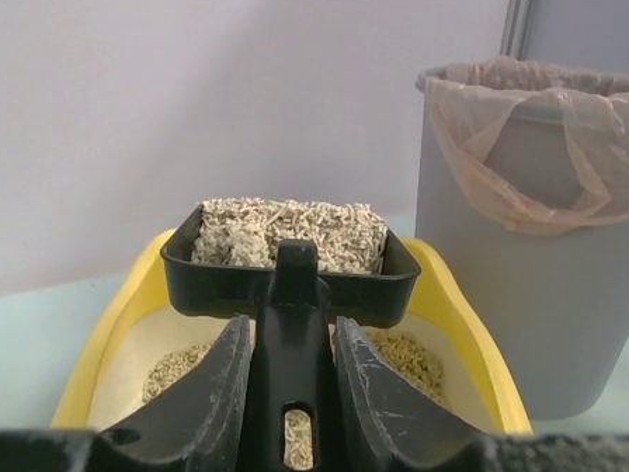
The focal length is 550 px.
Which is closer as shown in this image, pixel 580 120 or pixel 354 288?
pixel 354 288

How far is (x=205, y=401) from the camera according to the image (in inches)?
3.43

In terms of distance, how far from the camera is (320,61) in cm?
74.3

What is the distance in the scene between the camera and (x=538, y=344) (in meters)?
0.434

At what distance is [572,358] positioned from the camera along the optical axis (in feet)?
1.456

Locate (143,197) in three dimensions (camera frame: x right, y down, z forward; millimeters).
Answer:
(-210, -47, 671)

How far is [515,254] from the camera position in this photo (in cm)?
40.4

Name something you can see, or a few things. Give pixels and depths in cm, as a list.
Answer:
- scoop [288, 269]: 15.4 cm

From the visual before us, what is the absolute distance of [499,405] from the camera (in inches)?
11.51

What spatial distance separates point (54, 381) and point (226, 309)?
365mm

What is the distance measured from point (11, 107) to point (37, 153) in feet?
0.175

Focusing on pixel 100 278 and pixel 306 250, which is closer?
pixel 306 250

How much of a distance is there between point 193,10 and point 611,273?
19.88 inches

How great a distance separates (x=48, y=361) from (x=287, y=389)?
0.465 meters

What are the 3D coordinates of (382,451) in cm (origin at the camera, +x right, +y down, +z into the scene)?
(0.8, 2.7, 6.8)

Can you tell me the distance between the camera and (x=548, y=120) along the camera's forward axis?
347 millimetres

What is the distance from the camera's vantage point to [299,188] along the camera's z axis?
0.802 metres

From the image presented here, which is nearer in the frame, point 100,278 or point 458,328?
point 458,328
